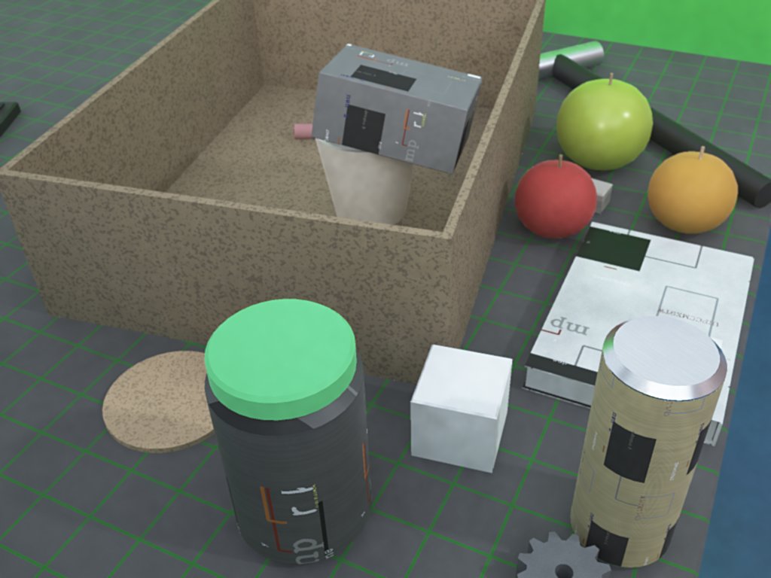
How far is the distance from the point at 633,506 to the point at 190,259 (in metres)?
0.302

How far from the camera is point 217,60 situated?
77.1cm

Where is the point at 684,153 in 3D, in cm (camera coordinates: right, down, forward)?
(23.5, -10.7, 63.6)

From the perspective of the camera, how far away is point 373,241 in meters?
0.465

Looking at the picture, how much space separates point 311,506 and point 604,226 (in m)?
0.346

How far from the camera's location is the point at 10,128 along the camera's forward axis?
82.7cm

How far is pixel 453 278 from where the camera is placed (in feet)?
1.573

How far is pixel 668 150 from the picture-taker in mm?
754

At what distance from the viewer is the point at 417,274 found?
0.471 meters

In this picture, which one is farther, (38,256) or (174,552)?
(38,256)

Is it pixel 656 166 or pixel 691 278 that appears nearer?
pixel 691 278

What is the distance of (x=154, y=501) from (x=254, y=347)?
14.8cm

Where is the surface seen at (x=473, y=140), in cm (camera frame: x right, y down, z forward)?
(8.4, -14.2, 77.4)

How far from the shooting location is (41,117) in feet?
2.766

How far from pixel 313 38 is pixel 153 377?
1.448 ft

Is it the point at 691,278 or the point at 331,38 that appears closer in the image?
the point at 691,278

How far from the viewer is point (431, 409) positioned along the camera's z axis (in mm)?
452
